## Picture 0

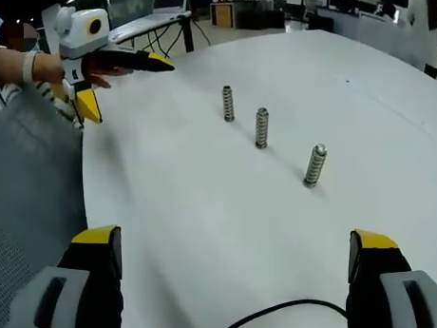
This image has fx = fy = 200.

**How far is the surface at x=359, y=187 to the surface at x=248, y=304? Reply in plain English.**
Between the surface at x=359, y=187 and the surface at x=248, y=304, the distance is 186 mm.

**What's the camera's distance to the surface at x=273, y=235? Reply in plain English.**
The z-distance from the camera to the surface at x=273, y=235 is 189 mm.

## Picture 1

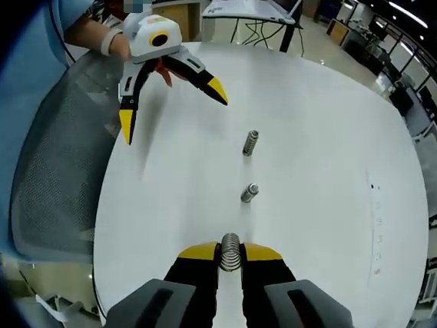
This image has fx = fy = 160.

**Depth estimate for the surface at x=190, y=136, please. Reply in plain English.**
The distance from the camera to the surface at x=190, y=136 is 287 mm.

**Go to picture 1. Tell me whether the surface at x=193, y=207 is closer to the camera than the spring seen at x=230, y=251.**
No.

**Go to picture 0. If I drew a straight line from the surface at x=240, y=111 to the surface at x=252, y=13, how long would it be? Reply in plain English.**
Measured point to point, the surface at x=240, y=111 and the surface at x=252, y=13 are 4922 mm apart.

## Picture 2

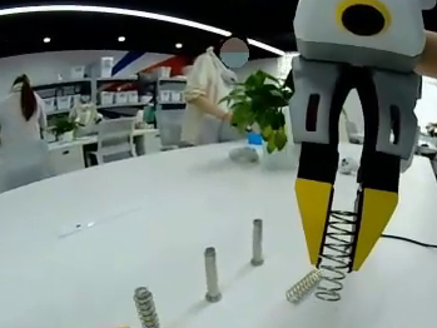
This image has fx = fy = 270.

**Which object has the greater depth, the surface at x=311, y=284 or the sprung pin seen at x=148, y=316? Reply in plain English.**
Between the surface at x=311, y=284 and the sprung pin seen at x=148, y=316, the one lying at greater depth is the surface at x=311, y=284.

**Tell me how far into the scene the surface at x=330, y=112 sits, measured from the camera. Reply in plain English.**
Measured from the camera, the surface at x=330, y=112 is 146 mm away.

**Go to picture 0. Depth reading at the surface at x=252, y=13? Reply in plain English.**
The z-distance from the camera to the surface at x=252, y=13 is 3768 mm.

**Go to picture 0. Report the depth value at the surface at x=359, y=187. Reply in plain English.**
The surface at x=359, y=187 is at a depth of 206 mm.

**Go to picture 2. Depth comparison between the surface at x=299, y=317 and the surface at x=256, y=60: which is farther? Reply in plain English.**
Of the surface at x=299, y=317 and the surface at x=256, y=60, the one sitting further away is the surface at x=256, y=60.

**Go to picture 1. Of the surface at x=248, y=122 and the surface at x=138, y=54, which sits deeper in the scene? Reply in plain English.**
Between the surface at x=248, y=122 and the surface at x=138, y=54, the object deeper in the scene is the surface at x=248, y=122.

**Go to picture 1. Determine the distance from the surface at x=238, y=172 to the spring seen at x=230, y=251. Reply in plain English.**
A string stretched from the surface at x=238, y=172 to the spring seen at x=230, y=251 would measure 168 mm.

